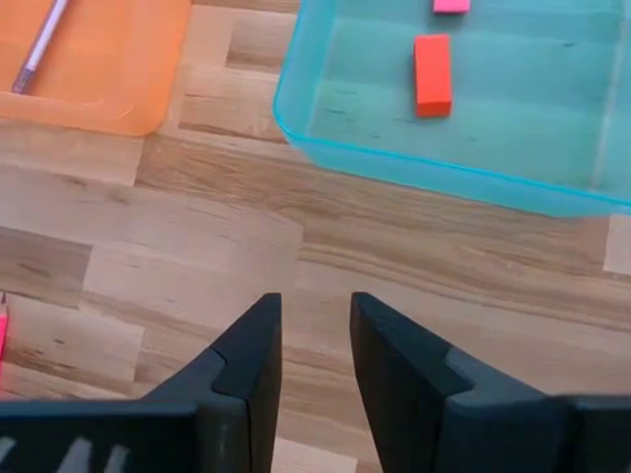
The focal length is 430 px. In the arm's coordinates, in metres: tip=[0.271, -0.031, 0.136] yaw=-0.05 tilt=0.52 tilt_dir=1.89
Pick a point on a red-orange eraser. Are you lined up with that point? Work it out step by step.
Red-orange eraser: pixel (434, 90)
Spot straight below the gripper: (349, 298)
Offset right in the image: about 0.053 m
Offset up in the image: about 0.124 m
Image right, in the arm's axes = (cos(yaw), sin(yaw)) = (cos(-0.05), sin(-0.05)) = (0.999, -0.050)
Image up, in the arm's axes = (-sin(yaw), cos(yaw)) = (0.050, 0.999)
Move = offset right * image right + offset up * image up = 0.053 * (0.999, -0.050) + 0.124 * (0.050, 0.999) = (0.059, 0.121) m
Target = tip + move = (0.271, -0.031) + (0.059, 0.121) = (0.330, 0.090) m
Distance to move = sqrt(0.059^2 + 0.121^2) = 0.135 m
Lined up (within 0.02 m)? 0.135 >= 0.02, so no
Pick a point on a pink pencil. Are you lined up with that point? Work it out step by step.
Pink pencil: pixel (1, 319)
Spot straight below the gripper: (349, 298)
Offset right in the image: about -0.231 m
Offset up in the image: about -0.017 m
Image right, in the arm's axes = (cos(yaw), sin(yaw)) = (cos(-0.05), sin(-0.05)) = (0.999, -0.050)
Image up, in the arm's axes = (-sin(yaw), cos(yaw)) = (0.050, 0.999)
Move = offset right * image right + offset up * image up = -0.231 * (0.999, -0.050) + (-0.017) * (0.050, 0.999) = (-0.232, -0.005) m
Target = tip + move = (0.271, -0.031) + (-0.232, -0.005) = (0.039, -0.036) m
Distance to move = sqrt((-0.232)^2 + (-0.005)^2) = 0.232 m
Lined up (within 0.02 m)? 0.232 >= 0.02, so no
